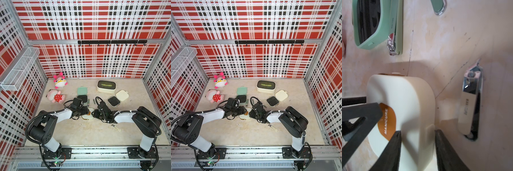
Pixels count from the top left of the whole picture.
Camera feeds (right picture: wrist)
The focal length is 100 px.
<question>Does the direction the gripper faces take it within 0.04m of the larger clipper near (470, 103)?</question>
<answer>No.</answer>
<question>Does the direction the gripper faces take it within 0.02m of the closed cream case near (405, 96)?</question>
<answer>No.</answer>
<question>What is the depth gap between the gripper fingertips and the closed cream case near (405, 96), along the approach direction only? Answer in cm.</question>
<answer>1.5cm.</answer>
